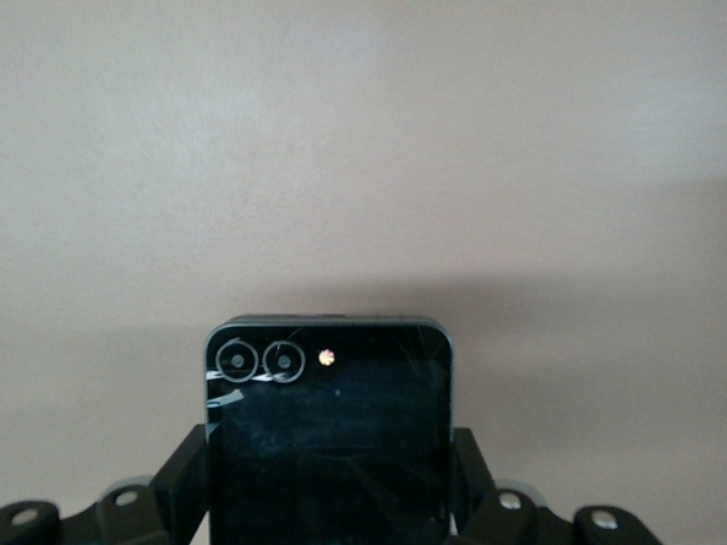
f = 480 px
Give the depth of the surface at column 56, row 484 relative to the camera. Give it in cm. 25.7cm
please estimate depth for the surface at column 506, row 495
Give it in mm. 112mm
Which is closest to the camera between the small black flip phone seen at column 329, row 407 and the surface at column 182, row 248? the small black flip phone seen at column 329, row 407
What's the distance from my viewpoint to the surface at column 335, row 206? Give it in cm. 24.8cm
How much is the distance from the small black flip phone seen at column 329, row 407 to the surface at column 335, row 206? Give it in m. 0.128m
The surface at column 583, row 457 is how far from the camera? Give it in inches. 10.6in
